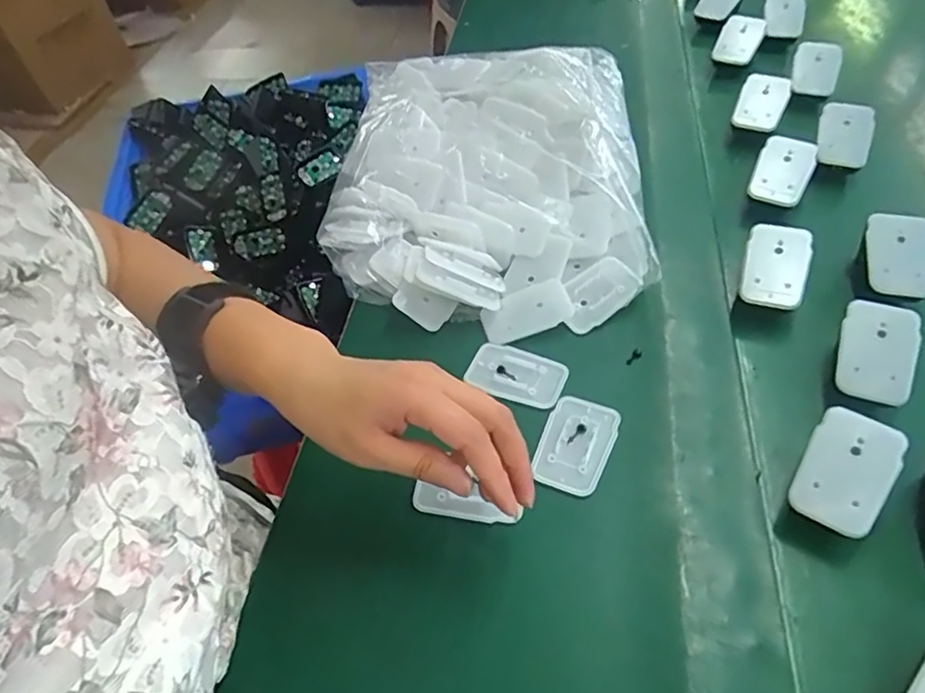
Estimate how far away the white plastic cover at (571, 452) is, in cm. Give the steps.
Edge pixels: (591, 402), (558, 489)
Physical size ≈ 6.3 cm
Size in the image = √((591 − 558)² + (489 − 402)²) = 93 px
Focal length ≈ 610 px
Depth = focal length × physical size / size in the image = 610 × 6.3 / 93 = 41.3 cm
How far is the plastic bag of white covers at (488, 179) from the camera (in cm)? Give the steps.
Edge pixels: (317, 234), (649, 234)
Physical size ≈ 30.7 cm
Size in the image = 649 − 317 = 332 px
Depth = focal length × physical size / size in the image = 610 × 30.7 / 332 = 56.4 cm
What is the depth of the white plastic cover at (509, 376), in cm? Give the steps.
Edge pixels: (471, 361), (562, 391)
Physical size ≈ 7.0 cm
Size in the image = √((562 − 471)² + (391 − 361)²) = 96 px
Depth = focal length × physical size / size in the image = 610 × 7.0 / 96 = 44.5 cm
